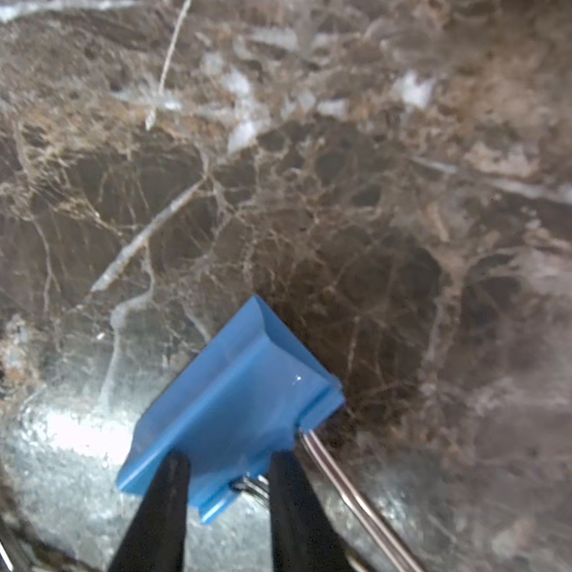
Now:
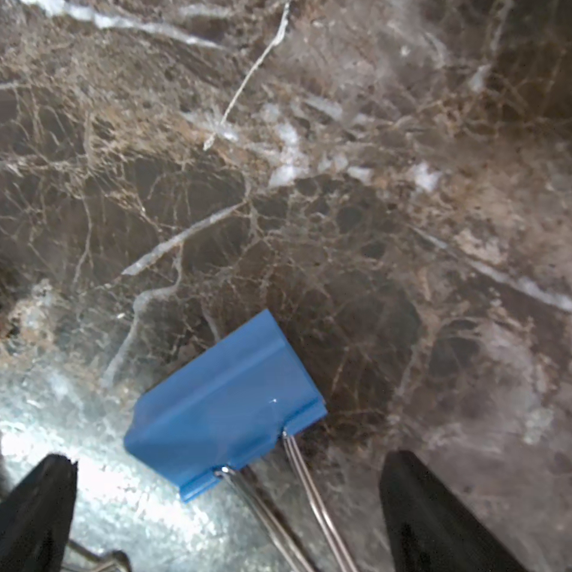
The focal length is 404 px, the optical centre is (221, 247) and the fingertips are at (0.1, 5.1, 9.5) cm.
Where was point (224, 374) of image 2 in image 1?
[220, 378]
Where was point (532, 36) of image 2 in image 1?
out of view
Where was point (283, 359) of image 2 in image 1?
[280, 349]
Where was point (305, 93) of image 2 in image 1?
[248, 28]
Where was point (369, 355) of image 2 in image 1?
[384, 321]
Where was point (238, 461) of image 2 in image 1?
[256, 469]
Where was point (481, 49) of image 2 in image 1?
out of view
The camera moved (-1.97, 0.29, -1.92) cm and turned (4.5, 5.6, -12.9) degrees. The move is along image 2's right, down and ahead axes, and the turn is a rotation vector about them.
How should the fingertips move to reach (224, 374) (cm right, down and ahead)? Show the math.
Match in image 1: (220, 378)
Lens distortion: small
With the camera's turn undone = (220, 378) rotated by (-4.5, -5.6, 12.9) degrees = (146, 407)
Disparity in x = 146 − 224 = -78 px
Pixels from centre = 146 − 221 = -75 px
Depth = (focal length × move right − pixels from centre × move ahead) / disparity = (404 × (-1.97) − (-75) × (-1.92)) / (-78) = (-795.88 − 144) / (-78) = -939.88 / (-78) = 12.0 cm
Right of the camera ≈ 0.1 cm
Down from the camera ≈ 3.5 cm
From the fingertips = (right, down, depth) − fingertips = (0.1, 3.5, 12.0) − (0.1, 5.1, 9.5) = (0.0, -1.6, 2.5) cm
Between the fingers? no
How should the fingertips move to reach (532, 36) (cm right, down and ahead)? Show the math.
Match in image 1: out of view, so can't triangulate
Depth ≈ 12.5 cm
Right of the camera ≈ 9.7 cm
Down from the camera ≈ -6.1 cm
From the fingertips = (right, down, depth) − fingertips = (9.7, -6.1, 12.5) − (0.1, 5.1, 9.5) = (9.6, -11.2, 3.0) cm
Between the fingers? no
